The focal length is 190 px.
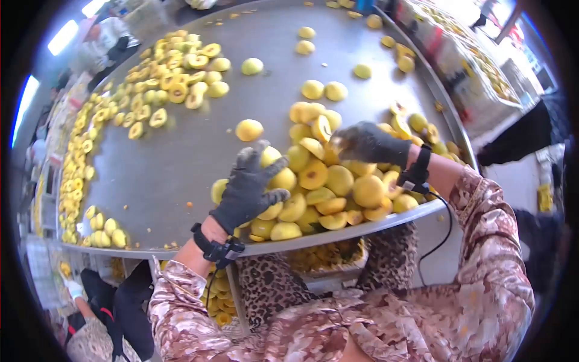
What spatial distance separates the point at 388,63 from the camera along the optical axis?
0.534 meters

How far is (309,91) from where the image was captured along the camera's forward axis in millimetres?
479

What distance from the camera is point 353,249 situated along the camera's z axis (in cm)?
65.6

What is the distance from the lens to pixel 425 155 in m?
0.261

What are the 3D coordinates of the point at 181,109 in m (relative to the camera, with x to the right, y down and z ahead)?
(-0.368, -0.241, 0.492)

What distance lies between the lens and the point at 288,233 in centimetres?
35.7

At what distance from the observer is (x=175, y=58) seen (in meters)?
0.514

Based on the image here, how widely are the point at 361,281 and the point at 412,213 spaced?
237 mm

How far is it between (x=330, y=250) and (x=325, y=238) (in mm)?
324

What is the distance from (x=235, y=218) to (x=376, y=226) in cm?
28.4

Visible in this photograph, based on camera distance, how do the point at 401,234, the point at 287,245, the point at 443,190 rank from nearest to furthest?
1. the point at 443,190
2. the point at 287,245
3. the point at 401,234

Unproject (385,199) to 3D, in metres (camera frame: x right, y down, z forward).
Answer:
(0.192, 0.034, 0.359)

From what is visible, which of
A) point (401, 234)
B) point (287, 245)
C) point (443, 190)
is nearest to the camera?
point (443, 190)

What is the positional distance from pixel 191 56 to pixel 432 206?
0.940 m

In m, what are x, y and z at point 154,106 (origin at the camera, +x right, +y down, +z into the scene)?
(-0.499, -0.275, 0.479)

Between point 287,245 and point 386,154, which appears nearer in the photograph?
point 386,154

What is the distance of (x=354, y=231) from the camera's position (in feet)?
1.185

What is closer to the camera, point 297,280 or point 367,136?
point 367,136

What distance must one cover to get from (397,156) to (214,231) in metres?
0.327

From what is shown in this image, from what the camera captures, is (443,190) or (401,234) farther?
(401,234)

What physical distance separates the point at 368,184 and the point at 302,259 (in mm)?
416

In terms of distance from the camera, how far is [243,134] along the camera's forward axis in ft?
1.487

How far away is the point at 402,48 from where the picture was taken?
1.696ft
